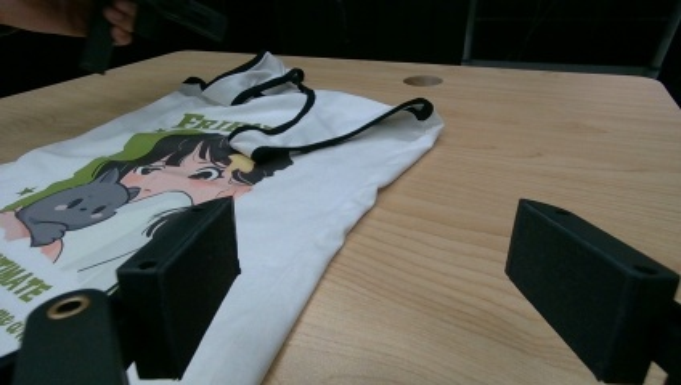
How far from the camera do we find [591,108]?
335mm

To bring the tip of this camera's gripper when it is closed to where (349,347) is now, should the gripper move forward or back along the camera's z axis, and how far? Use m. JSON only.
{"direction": "forward", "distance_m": 0.029}

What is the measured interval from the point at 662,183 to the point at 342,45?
158.8 centimetres

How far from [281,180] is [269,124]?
11.4 centimetres

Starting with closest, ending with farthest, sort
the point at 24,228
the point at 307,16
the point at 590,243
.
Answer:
the point at 590,243 → the point at 24,228 → the point at 307,16

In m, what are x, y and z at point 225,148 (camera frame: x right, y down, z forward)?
(-0.099, -0.038, 0.303)

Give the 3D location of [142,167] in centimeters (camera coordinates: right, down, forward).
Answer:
(-16.0, -2.0, 28.1)

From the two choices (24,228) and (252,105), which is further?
(252,105)

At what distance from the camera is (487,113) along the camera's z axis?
340 mm

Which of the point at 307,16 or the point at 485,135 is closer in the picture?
the point at 485,135

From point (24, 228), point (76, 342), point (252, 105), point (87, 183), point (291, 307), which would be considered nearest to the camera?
point (76, 342)

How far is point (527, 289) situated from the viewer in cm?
9.6

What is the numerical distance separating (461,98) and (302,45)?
141.3 cm

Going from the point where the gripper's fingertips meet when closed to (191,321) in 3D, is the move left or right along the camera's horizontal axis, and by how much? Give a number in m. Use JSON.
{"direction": "left", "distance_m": 0.039}

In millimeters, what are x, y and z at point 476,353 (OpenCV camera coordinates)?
(53, 63, 135)

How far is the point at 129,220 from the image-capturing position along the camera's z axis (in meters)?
0.225

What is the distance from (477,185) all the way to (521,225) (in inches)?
5.67

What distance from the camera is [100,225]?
222mm

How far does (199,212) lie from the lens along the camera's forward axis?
0.284 feet

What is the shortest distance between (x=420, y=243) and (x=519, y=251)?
93 millimetres

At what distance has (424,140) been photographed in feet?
0.933

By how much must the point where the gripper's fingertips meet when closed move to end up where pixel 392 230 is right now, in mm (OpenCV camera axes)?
(22, 15, 89)

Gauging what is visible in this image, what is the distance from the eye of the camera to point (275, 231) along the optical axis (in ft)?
0.667

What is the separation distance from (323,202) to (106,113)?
351 mm

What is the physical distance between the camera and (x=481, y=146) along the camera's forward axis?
0.927 ft

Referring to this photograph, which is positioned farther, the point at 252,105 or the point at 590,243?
the point at 252,105

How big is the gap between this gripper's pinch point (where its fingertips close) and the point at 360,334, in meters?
0.063
